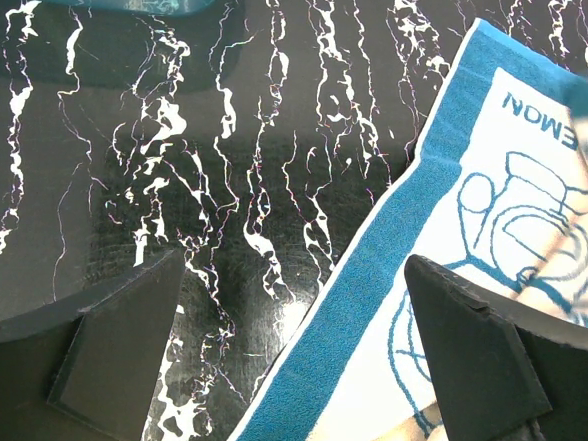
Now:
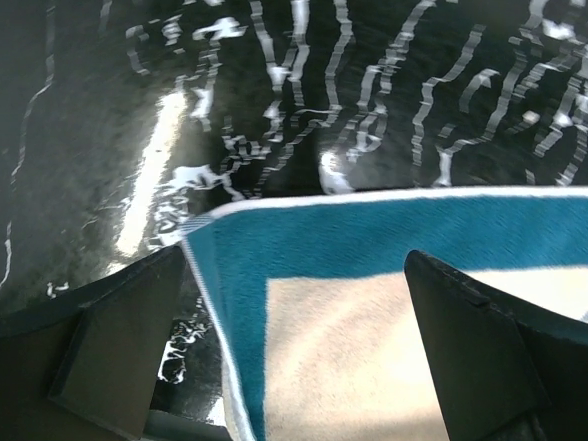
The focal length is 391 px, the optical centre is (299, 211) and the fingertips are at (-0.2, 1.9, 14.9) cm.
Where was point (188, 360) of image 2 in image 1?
[210, 409]
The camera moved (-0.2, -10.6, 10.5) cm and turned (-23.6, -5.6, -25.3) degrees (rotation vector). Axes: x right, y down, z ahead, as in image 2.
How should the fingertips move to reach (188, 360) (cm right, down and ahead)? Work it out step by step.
Same point in image 1: (210, 409)
Lens distortion: small
With the camera's turn undone = (210, 409) rotated by (23.6, 5.6, 25.3) degrees = (220, 194)
Disparity in y = 194 - 360 = -166 px
Pixels from centre = 194 - 211 = -17 px
Depth = (focal length · move down - pixels from centre · move ahead) / disparity = (391 · (-10.6) - (-17) · 10.5) / (-166) = (-4144.6 - (-178.5)) / (-166) = -3966.1 / (-166) = 23.9 cm
Right of the camera = (x - centre x) · depth / focal length = (188 - 299) · 23.9 / 391 = -6.8 cm
Down from the camera = (y - centre y) · depth / focal length = (360 - 211) · 23.9 / 391 = 9.1 cm
Offset = (right, down, depth) - fingertips = (-6.8, 9.1, 23.9) - (-0.2, 1.9, 14.9) = (-6.6, 7.2, 9.0) cm
Is that point where the fingertips would close? no
